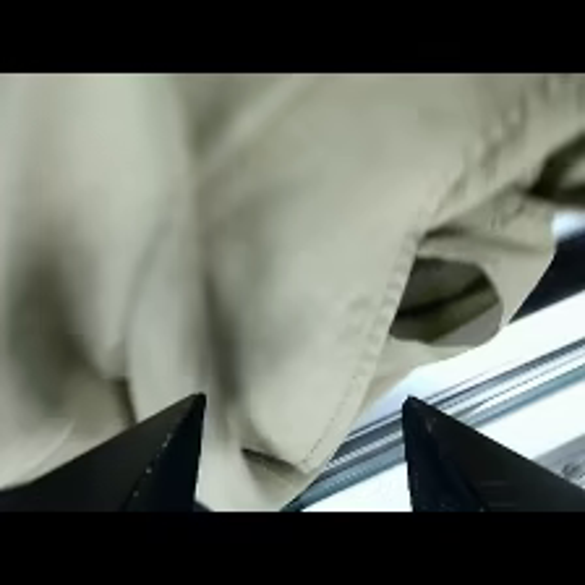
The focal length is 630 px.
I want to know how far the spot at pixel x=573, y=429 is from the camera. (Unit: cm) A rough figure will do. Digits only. 32
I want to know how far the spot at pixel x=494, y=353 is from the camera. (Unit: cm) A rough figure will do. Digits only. 30
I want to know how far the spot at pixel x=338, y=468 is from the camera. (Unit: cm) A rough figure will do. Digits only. 30
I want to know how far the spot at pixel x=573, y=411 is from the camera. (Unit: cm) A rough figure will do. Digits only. 31
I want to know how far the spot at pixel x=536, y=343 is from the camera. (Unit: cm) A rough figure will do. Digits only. 30
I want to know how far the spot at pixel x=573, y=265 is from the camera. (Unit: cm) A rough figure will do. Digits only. 29
